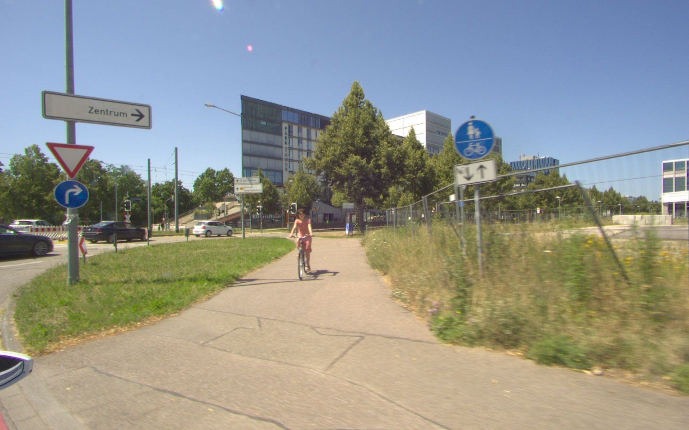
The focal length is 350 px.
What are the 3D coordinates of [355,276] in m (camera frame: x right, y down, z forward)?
(0.26, 1.34, 8.98)

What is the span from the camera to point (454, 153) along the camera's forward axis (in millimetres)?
5661

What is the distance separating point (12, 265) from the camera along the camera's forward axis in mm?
12277

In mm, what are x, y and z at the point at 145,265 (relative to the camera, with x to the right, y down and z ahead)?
(-6140, 1289, 10824)

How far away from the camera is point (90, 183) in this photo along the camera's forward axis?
180 feet

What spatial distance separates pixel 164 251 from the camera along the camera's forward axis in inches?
626

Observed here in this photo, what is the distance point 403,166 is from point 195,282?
2976 centimetres

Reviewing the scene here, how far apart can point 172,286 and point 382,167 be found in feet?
81.6

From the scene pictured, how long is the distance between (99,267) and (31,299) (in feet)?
13.0

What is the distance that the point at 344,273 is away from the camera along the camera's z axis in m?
9.62

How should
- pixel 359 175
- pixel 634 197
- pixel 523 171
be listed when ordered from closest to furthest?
pixel 634 197, pixel 523 171, pixel 359 175

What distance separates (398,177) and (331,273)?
28.0 meters

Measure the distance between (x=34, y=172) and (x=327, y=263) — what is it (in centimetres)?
6570

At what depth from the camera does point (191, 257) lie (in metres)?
13.0

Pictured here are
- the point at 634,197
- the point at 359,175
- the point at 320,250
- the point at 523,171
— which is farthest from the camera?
the point at 359,175

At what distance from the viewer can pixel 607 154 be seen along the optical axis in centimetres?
349

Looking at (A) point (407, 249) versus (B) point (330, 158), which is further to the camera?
(B) point (330, 158)

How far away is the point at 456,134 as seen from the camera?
5606 mm

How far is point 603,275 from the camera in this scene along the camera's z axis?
13.1 ft

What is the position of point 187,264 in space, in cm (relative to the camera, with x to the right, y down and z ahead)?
(-477, 127, 1068)

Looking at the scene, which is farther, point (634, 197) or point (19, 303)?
point (19, 303)

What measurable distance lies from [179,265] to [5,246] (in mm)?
9005
